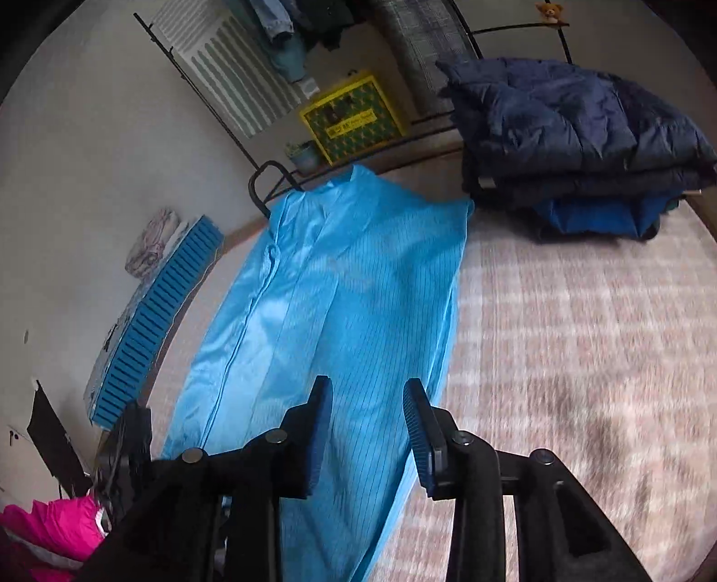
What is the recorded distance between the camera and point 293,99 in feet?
2.944

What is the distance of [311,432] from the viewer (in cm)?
7.9

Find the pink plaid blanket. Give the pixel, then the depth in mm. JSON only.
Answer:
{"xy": [588, 336], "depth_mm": 188}

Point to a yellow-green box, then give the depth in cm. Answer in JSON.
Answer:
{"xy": [356, 117], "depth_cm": 86.7}

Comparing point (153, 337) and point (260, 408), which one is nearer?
point (260, 408)

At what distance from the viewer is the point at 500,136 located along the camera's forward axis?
0.667 feet

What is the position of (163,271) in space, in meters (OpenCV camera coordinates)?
(-1.427, -0.167, 1.705)

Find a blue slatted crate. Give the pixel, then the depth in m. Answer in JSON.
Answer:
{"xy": [155, 322], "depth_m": 1.587}

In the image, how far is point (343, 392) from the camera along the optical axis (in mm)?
264

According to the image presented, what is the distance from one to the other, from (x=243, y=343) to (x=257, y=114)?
1.040m

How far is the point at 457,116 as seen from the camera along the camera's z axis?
0.271 metres

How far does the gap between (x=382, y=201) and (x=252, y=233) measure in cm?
162.8

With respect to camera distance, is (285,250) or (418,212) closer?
(418,212)

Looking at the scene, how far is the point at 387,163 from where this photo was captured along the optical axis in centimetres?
133.5

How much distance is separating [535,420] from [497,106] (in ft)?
0.974

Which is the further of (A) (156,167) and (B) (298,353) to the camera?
(A) (156,167)

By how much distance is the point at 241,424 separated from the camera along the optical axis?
32.2 cm

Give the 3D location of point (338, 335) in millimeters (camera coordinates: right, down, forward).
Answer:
(-24, 52, 324)

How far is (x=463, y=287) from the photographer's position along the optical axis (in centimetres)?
29.1

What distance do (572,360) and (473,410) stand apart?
3.90 inches
